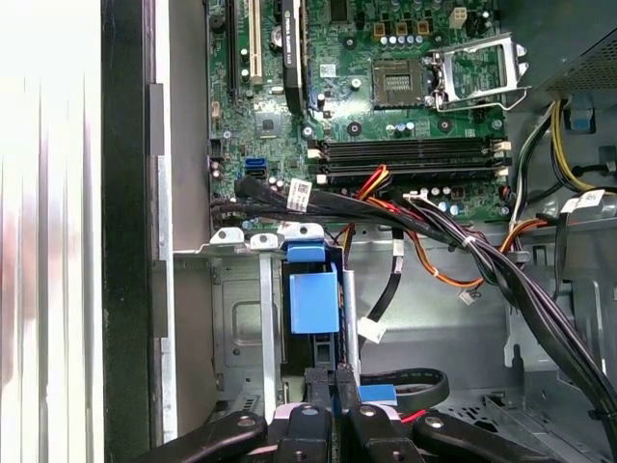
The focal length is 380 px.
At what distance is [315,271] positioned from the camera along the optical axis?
0.172m

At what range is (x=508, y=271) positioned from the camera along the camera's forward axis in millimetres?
233

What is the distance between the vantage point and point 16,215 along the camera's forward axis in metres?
0.330

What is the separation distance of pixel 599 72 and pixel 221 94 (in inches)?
10.94

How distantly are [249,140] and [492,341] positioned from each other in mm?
263

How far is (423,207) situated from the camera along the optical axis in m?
0.273

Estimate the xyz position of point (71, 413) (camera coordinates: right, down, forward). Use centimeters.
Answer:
(-19.9, 15.0, 32.0)

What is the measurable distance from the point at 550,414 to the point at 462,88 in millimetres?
258

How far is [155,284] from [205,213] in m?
0.145

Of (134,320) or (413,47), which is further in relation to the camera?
(413,47)

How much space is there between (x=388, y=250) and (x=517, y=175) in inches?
4.72

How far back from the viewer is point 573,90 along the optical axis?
0.285 meters

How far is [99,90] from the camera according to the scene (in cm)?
15.8

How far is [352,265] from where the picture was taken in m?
0.322

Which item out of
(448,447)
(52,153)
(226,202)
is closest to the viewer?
(448,447)

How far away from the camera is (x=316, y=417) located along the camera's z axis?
4.38 inches

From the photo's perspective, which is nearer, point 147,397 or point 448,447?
point 448,447

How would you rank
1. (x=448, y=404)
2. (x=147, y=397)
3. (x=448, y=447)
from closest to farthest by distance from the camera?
(x=448, y=447), (x=147, y=397), (x=448, y=404)

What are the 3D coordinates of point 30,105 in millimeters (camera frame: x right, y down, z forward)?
(-245, -115, 335)

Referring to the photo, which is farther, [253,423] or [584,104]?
[584,104]

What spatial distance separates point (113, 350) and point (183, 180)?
12.8 cm

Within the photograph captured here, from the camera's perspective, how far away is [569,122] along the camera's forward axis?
0.324 metres

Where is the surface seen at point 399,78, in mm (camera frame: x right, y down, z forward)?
(77, -130, 316)
